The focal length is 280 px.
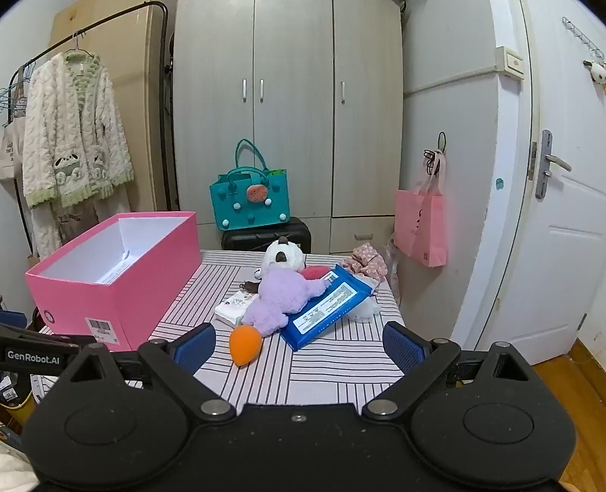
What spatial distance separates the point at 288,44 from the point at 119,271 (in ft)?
3.618

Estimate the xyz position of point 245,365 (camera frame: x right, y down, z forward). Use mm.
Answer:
(-62, 125, 321)

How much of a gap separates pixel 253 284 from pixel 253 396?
0.193 metres

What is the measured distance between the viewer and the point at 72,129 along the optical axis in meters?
0.725

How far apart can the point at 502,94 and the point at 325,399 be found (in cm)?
88.4

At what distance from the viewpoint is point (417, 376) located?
6.8 cm

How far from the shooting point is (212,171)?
45.19 inches

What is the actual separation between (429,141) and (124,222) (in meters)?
1.126

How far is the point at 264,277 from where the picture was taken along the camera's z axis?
407mm

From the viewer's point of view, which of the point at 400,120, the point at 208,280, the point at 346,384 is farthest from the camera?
the point at 400,120

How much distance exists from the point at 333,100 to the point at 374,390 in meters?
1.179

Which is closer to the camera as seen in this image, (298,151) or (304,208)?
(298,151)

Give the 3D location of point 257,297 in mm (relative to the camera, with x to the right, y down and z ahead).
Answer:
(-60, 53, 416)

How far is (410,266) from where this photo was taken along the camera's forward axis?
49.41 inches

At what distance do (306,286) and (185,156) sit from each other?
1.001 metres

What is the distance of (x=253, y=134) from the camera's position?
3.650 ft

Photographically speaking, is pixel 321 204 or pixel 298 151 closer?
pixel 298 151

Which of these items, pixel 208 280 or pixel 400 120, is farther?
pixel 400 120

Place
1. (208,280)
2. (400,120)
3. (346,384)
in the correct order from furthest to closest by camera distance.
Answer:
(400,120) > (208,280) > (346,384)

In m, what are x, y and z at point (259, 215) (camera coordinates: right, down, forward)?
(-0.150, -0.185, 1.096)

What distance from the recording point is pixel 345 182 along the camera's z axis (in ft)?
4.168

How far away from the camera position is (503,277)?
0.782 metres

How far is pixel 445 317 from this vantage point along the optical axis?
0.961 metres
